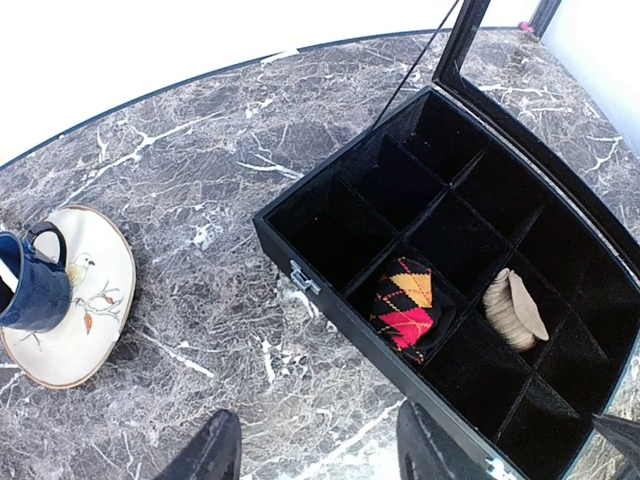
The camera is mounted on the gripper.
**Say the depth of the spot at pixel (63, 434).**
0.256 meters

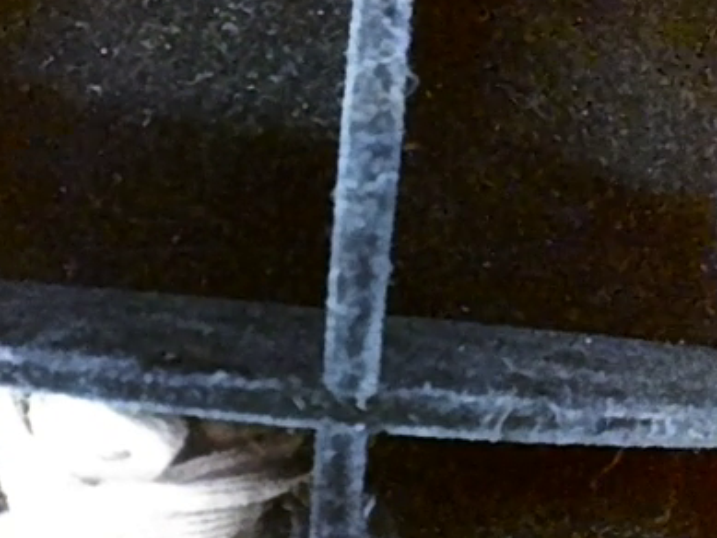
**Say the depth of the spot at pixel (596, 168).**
0.152 meters

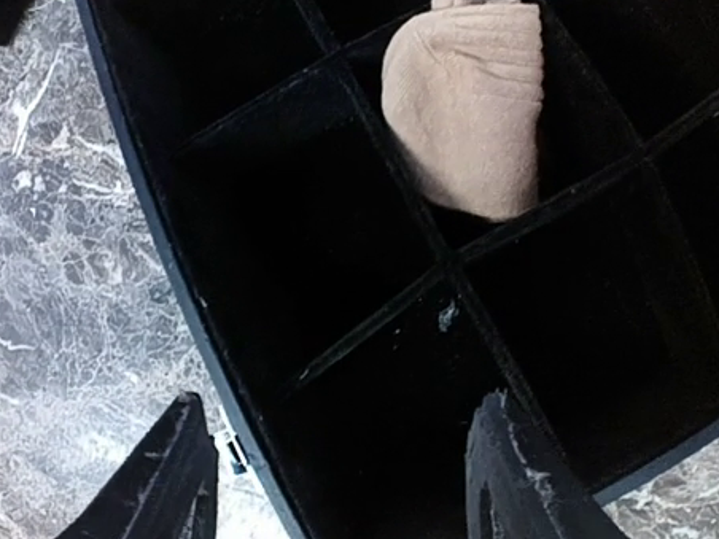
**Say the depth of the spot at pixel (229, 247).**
0.204 meters

